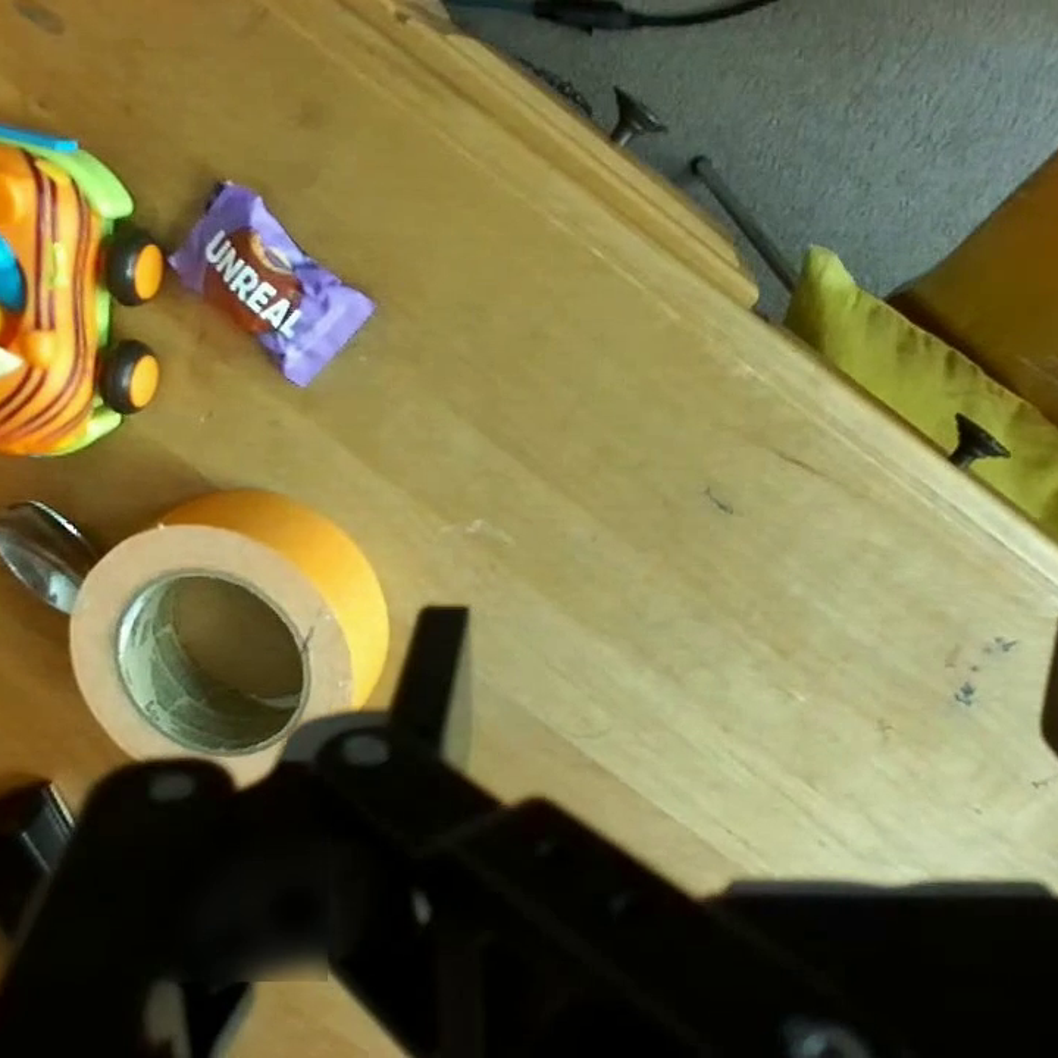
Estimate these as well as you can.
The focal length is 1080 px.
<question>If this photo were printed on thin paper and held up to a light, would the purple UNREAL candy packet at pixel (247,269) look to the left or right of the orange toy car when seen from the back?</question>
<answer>left</answer>
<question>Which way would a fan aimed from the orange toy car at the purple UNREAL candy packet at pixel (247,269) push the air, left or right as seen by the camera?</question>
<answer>right</answer>
